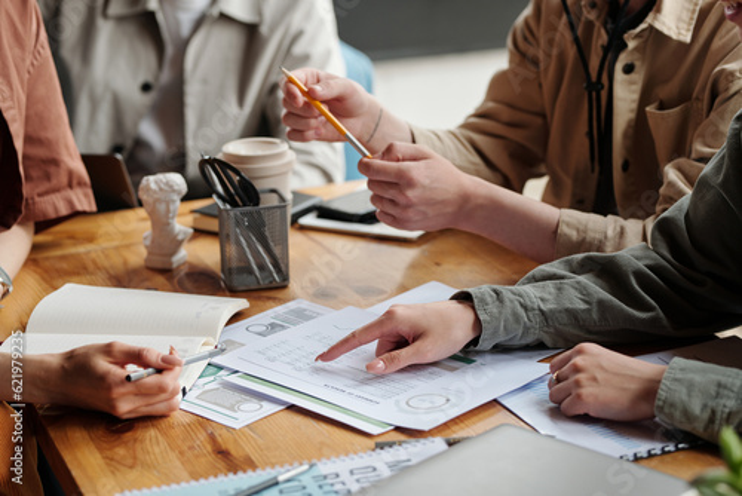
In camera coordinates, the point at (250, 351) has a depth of 1.4 m.
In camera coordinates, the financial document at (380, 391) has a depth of 1.3 m.
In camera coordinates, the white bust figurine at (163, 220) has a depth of 1.6 m.
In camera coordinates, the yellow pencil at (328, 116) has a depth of 1.6 m.
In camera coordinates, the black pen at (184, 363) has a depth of 1.3 m.
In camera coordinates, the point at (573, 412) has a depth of 1.2 m.
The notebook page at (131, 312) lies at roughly 1.4 m from the camera.
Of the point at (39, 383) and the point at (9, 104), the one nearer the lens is the point at (39, 383).
